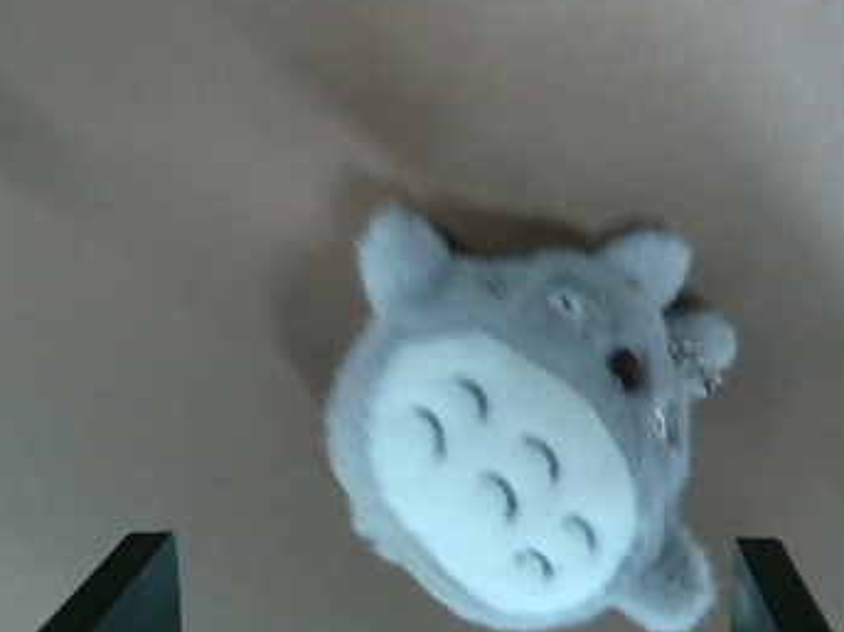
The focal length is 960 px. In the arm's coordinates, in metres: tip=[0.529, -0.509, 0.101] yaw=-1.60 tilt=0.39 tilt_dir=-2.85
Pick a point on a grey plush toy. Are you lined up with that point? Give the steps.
Grey plush toy: at (510, 406)
Going straight down, the gripper lands at: (433, 395)
Error right in the picture ≈ 0.017 m
Error up in the picture ≈ -0.002 m
Picture right, in the arm's axes = (cos(yaw), sin(yaw)) = (cos(-1.60), sin(-1.60)) = (-0.029, -1.000)
Picture up, in the arm's axes = (-sin(yaw), cos(yaw)) = (1.000, -0.029)
Move = error right × picture right + error up × picture up = 0.017 × (-0.029, -1.000) + (-0.002) × (1.000, -0.029) = (-0.002, -0.017) m
Target = tip + move = (0.529, -0.509) + (-0.002, -0.017) = (0.527, -0.526) m
Length of the move = √((-0.002)² + (-0.017)²) = 0.017 m
Lined up (within 0.02 m)? 0.017 < 0.02, so yes
